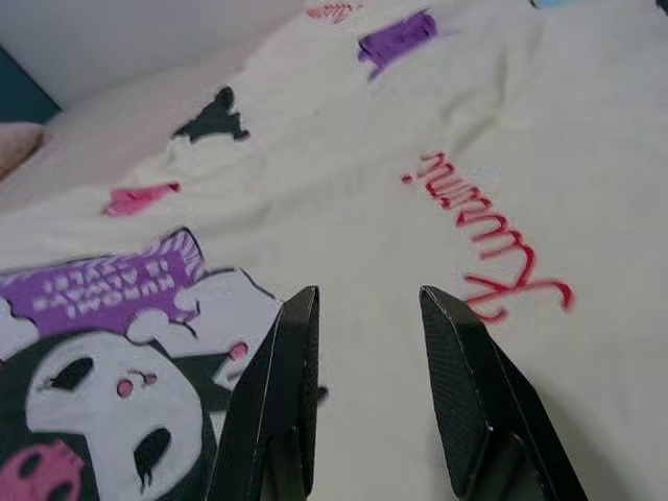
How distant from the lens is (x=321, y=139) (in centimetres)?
36.4

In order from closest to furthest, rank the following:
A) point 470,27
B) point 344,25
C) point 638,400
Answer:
1. point 638,400
2. point 470,27
3. point 344,25

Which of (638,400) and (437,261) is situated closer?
(638,400)

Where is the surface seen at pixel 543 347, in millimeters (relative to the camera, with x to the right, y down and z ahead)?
(76, 38, 154)

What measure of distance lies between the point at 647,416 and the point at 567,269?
0.062 metres

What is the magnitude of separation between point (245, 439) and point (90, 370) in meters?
0.192

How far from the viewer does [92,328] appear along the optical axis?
23.6 cm

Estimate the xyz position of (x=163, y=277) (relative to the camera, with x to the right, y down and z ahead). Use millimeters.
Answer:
(-109, 21, 269)

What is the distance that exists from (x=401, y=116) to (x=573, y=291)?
0.211 m

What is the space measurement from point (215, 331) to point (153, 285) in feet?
0.207

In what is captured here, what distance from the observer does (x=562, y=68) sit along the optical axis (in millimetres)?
275

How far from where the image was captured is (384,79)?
0.404 m

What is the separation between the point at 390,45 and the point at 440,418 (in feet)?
1.481

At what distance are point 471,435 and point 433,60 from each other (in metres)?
0.377

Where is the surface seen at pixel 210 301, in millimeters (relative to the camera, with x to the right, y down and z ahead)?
(-73, 33, 248)

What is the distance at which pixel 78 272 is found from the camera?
0.894ft

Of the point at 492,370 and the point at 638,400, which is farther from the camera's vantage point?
the point at 638,400

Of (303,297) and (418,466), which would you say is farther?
(418,466)

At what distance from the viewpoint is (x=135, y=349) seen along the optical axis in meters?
0.225

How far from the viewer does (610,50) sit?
0.262 meters

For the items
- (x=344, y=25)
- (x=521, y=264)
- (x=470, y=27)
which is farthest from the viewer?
(x=344, y=25)

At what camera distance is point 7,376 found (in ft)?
0.702

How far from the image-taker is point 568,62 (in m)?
0.276
